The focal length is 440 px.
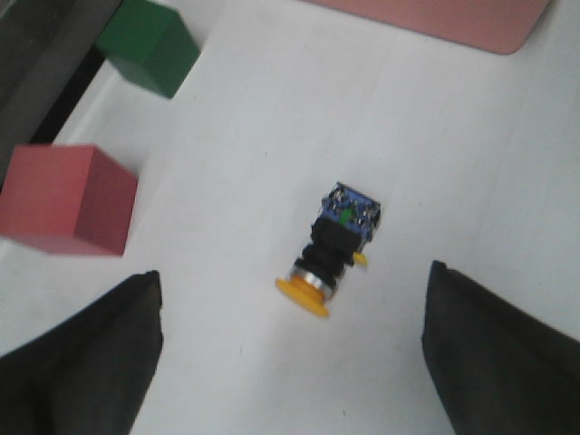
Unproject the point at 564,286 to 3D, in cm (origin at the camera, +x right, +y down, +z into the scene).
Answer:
(16.1, 5.3, 26.4)

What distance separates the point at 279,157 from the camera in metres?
0.332

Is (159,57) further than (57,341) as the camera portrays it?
Yes

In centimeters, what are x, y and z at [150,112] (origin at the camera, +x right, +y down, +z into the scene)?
(-11.5, -6.9, 36.6)

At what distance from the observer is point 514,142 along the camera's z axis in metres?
0.300

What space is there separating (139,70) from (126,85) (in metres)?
0.054

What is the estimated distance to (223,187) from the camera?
0.332m

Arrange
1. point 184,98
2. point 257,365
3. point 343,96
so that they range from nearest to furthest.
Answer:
point 257,365, point 343,96, point 184,98

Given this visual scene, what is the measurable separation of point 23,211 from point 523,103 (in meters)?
0.338

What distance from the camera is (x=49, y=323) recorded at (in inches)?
12.59

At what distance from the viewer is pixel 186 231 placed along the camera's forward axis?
1.068 feet

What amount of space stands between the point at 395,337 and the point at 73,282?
231 mm

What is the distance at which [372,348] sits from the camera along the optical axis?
10.81 inches

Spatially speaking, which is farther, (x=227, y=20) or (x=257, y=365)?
(x=227, y=20)

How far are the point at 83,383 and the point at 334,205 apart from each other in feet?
0.718

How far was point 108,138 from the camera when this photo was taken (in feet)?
1.197

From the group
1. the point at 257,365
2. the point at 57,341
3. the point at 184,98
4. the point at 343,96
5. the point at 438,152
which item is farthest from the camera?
the point at 184,98

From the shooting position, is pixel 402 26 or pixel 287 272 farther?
pixel 402 26

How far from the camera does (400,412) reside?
0.259 m

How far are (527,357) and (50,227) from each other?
27.8 cm

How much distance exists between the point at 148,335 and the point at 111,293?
13 mm

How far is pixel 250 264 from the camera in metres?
0.309

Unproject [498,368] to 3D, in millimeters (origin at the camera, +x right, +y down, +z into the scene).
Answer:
(37, 30, 79)
